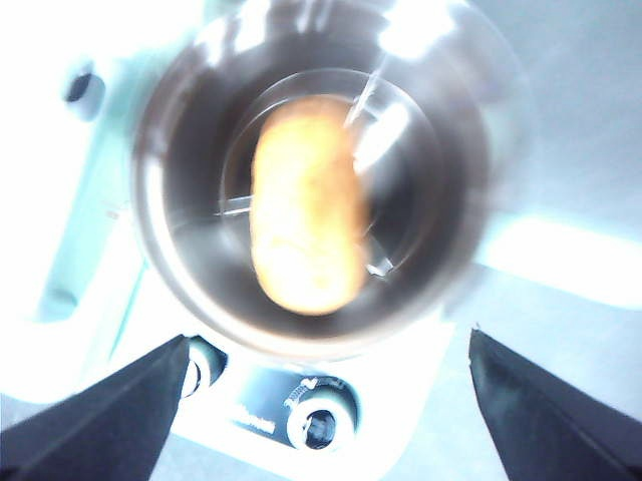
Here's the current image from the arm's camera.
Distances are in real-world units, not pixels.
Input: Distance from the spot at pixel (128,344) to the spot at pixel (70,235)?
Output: Around 8.3 cm, point to point.
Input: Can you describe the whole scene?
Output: A shiny metal pot holding an elongated orange-brown item sits on a pale appliance that looks like a toy stove with knobs at the front. The surroundings are grey and pale blue-green, and parts of the photo are washed out by bright light. Two dark gripper fingers reach in from the lower left and lower right corners.
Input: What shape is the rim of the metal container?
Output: Round, like a circle.
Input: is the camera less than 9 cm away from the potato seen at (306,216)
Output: no
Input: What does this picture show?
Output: A bright, blurry view from above of a shiny metal pot with an orange-brown, food-like item inside, and two dark gripper fingers at the bottom corners.
